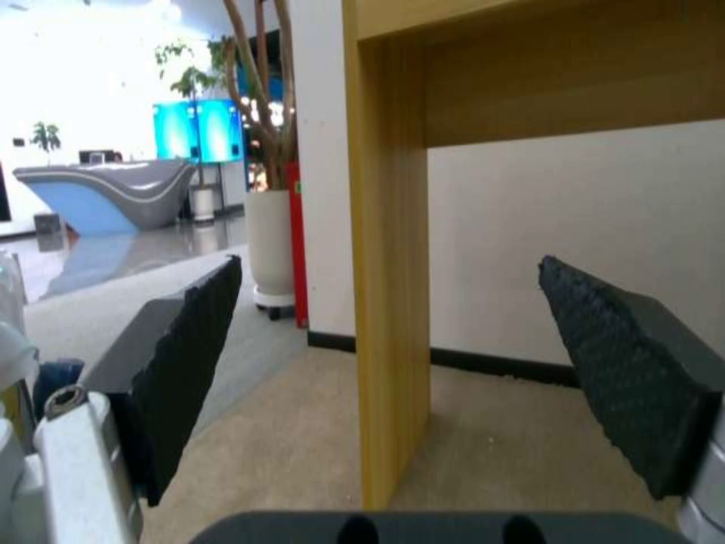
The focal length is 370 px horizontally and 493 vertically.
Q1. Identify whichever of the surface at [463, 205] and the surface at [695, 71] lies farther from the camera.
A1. the surface at [463, 205]

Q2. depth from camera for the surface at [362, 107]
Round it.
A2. 0.60 meters

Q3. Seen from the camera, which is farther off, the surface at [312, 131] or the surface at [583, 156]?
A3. the surface at [312, 131]

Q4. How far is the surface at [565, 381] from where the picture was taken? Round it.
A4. 1.10 meters

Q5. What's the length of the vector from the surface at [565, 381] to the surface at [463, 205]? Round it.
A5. 0.51 meters

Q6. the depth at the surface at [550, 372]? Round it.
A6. 1.11 meters

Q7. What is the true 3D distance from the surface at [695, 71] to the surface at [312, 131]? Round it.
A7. 1.08 meters

